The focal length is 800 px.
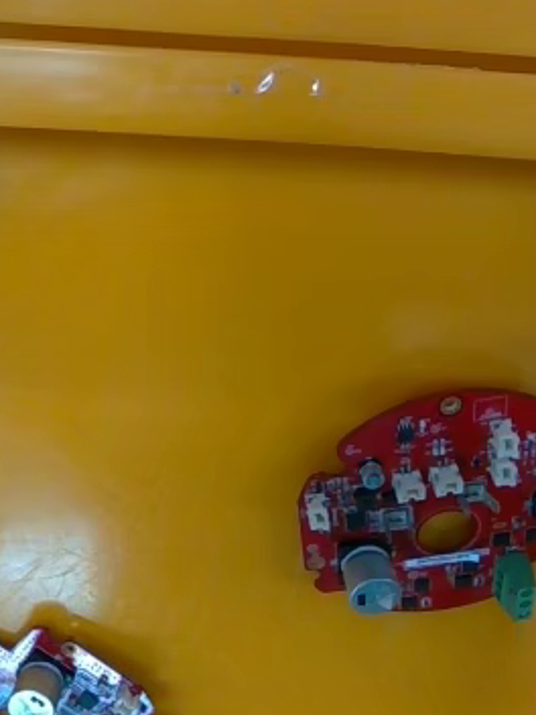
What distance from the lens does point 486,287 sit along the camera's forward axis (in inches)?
9.19

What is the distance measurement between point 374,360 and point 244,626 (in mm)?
105

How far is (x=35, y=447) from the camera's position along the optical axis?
0.24 m

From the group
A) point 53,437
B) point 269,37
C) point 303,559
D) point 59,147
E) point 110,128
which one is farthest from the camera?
point 303,559

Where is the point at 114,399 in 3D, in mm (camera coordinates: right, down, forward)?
(-45, 12, 233)

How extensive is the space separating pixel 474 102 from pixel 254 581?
172 mm

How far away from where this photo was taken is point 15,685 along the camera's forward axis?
0.838ft

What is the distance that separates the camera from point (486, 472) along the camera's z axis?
9.63 inches

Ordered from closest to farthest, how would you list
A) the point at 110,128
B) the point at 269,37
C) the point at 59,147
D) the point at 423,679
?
1. the point at 110,128
2. the point at 269,37
3. the point at 59,147
4. the point at 423,679

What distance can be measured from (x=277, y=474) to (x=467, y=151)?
0.13 meters

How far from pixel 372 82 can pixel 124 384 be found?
0.390 feet

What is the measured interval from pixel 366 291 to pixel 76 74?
0.11 m

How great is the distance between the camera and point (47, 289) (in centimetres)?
21.7

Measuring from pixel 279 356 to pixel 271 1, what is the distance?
0.10 meters

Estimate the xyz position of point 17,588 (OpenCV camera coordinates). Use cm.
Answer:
(-8.3, 7.7, 25.6)

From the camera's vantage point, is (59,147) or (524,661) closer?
(59,147)

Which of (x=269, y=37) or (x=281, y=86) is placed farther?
(x=269, y=37)

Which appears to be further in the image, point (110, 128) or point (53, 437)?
point (53, 437)

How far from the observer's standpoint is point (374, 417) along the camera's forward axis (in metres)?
0.23

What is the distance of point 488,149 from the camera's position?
0.507 ft

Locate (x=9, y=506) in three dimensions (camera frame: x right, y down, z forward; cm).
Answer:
(-8.2, 4.7, 24.3)

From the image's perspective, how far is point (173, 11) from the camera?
16.2cm

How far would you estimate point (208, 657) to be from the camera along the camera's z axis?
10.89 inches
